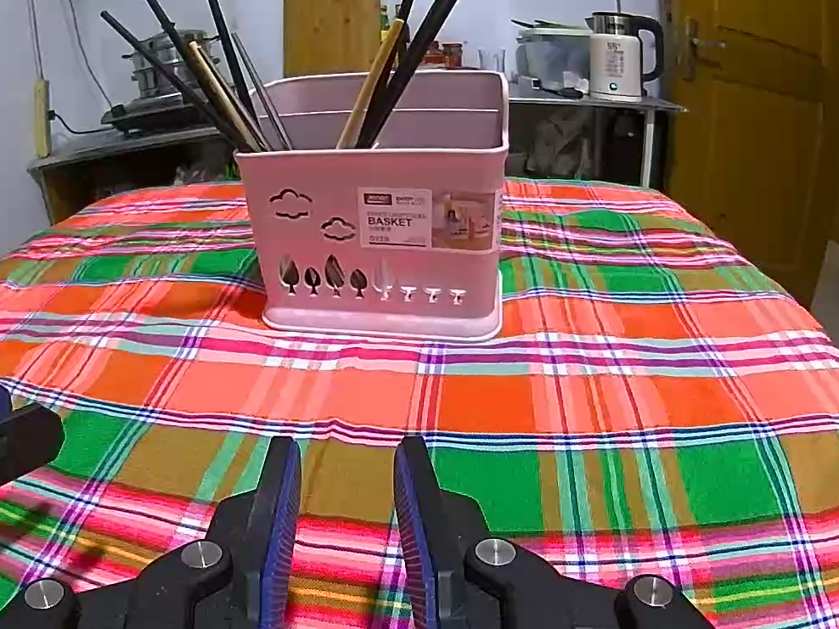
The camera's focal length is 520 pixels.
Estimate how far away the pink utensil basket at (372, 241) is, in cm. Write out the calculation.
True size ≈ 13.8 cm
Edges: (246, 197), (501, 207)
Apparent size = √((501 − 246)² + (207 − 197)²) = 255 px
Depth = focal length × true size ÷ apparent size = 520 × 13.8 ÷ 255 = 28.1 cm
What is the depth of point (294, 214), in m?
0.28
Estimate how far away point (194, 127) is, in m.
1.24
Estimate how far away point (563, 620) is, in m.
0.06
